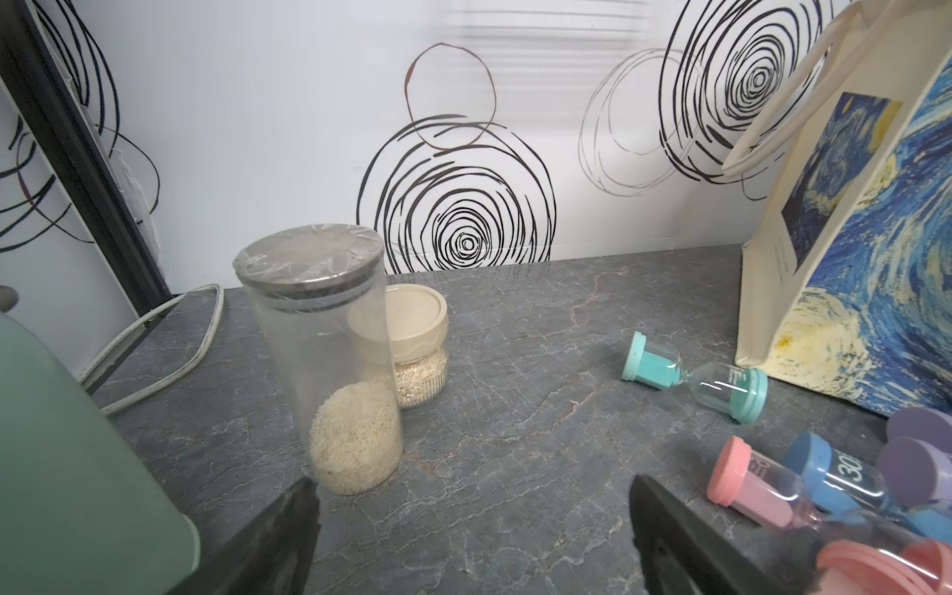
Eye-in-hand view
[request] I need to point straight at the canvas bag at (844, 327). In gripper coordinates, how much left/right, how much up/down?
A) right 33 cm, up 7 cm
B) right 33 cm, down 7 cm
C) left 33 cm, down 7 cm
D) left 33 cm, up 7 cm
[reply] B
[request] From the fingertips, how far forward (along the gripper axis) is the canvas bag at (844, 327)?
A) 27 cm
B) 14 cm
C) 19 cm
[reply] C
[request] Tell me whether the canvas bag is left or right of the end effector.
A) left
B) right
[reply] B
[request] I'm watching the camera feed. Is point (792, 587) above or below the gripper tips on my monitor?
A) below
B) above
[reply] A
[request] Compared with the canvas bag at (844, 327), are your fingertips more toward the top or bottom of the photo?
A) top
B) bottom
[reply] B
